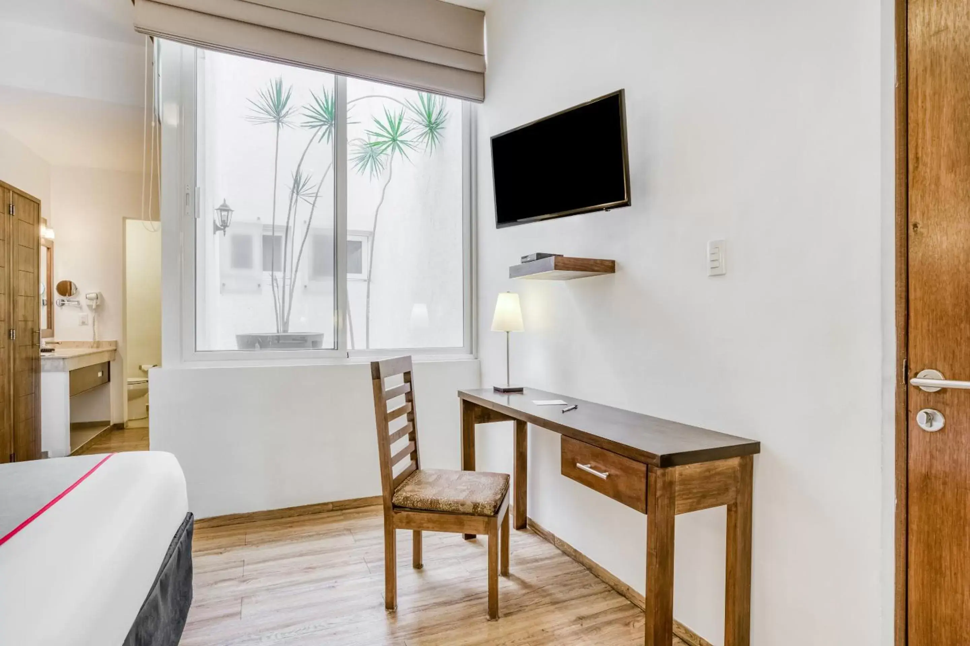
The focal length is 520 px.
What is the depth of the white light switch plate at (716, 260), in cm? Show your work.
Edges: (715, 240), (717, 276)
True span ~ 11.4 cm
Span in pixels = sqrt((717 - 715)**2 + (276 - 240)**2) = 36 px
Depth = focal length * true span / span in pixels = 520 * 11.4 / 36 = 164.7 cm
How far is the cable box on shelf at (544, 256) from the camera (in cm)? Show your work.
Edges: (520, 262), (561, 255)
True span ~ 17.5 cm
Span in pixels = sqrt((561 - 520)**2 + (262 - 255)**2) = 42 px
Depth = focal length * true span / span in pixels = 520 * 17.5 / 42 = 216.7 cm
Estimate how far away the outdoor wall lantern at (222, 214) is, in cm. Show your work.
Edges: (225, 199), (219, 231)
True span ~ 17.8 cm
Span in pixels = sqrt((225 - 219)**2 + (231 - 199)**2) = 33 px
Depth = focal length * true span / span in pixels = 520 * 17.8 / 33 = 280.5 cm
